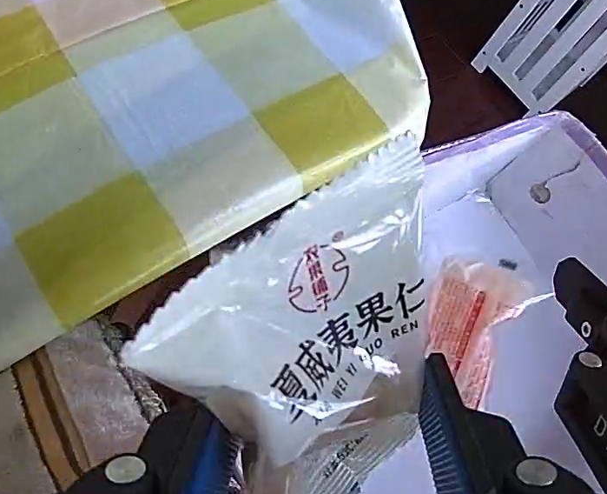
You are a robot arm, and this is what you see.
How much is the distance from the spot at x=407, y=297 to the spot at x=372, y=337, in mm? about 11 mm
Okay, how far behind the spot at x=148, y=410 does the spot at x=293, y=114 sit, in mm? about 49 mm
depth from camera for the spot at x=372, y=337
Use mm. about 102 mm
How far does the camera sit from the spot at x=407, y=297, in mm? about 104 mm
